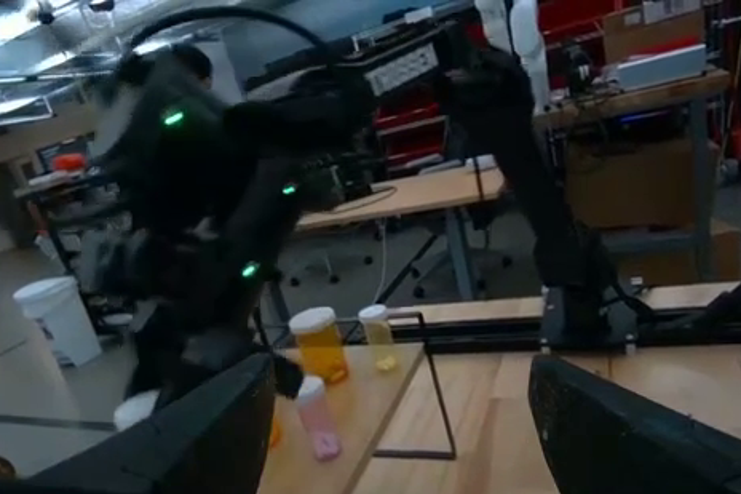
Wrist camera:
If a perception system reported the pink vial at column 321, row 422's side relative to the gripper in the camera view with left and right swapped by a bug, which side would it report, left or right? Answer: right
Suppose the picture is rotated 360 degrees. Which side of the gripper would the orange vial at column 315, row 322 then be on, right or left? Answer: left
